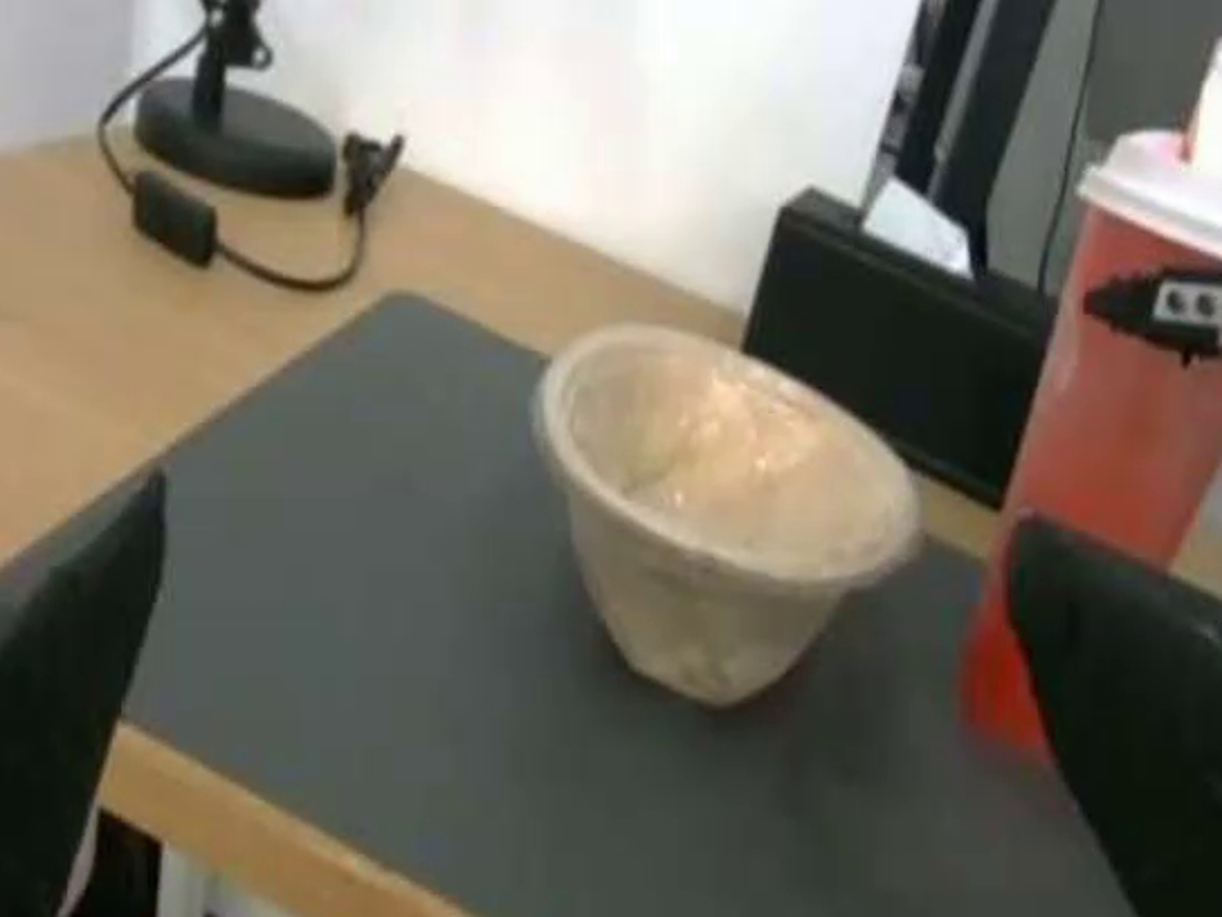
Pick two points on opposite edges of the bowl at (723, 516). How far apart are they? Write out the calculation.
Actual size ≈ 13.9 cm
Edges: (568, 349), (823, 624)
Size in pixels = √((823 − 568)² + (624 − 349)²) = 375 px
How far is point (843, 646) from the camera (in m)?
0.496
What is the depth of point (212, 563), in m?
0.418
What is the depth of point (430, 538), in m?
0.472
